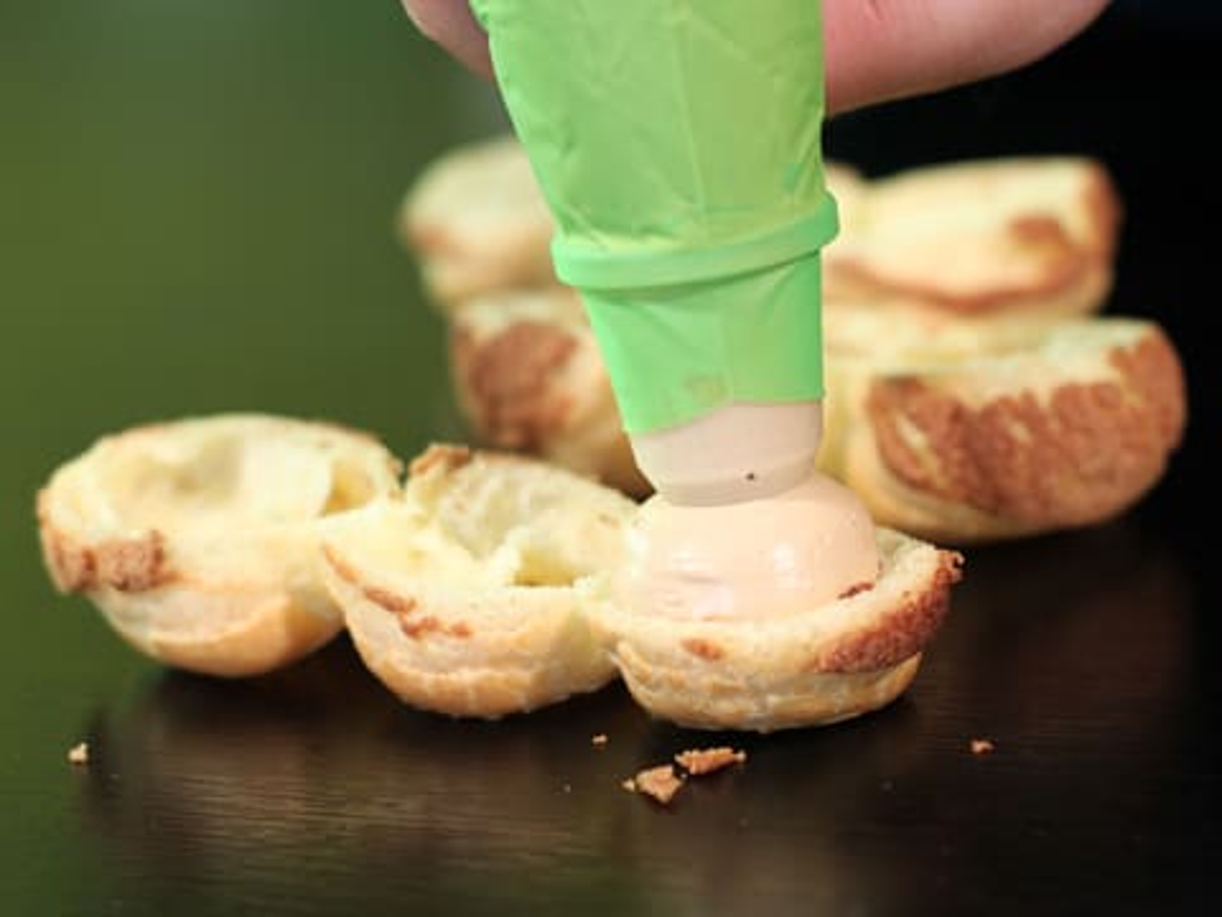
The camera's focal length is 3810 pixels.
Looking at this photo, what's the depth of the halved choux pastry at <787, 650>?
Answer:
about 43.9 cm
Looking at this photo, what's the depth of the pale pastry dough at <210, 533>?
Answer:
about 49.0 cm
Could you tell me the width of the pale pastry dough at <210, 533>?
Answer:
about 4.6 cm
